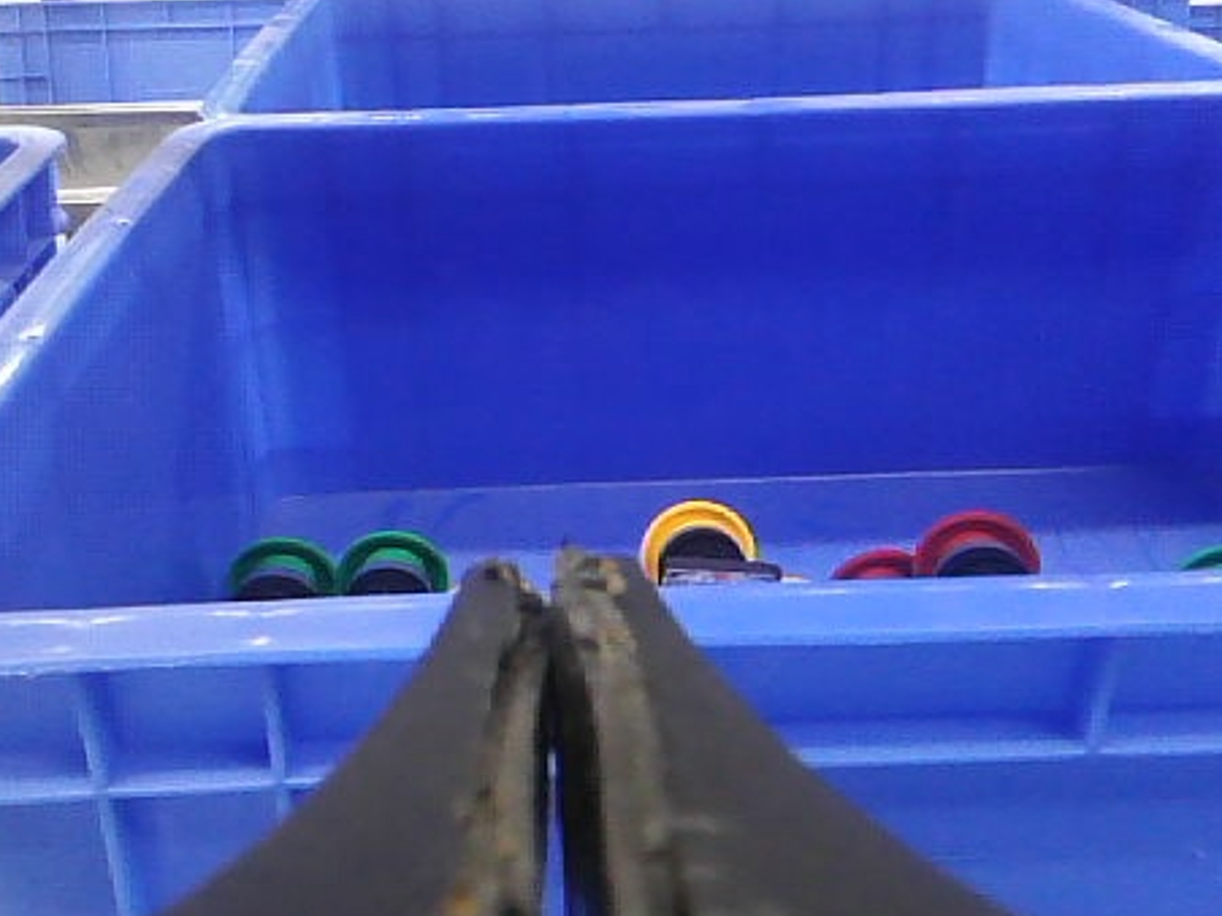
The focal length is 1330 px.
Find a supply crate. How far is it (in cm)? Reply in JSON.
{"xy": [846, 33], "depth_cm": 80.6}
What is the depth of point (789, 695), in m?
0.21
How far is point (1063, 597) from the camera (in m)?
0.21
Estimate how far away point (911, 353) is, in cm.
53.1
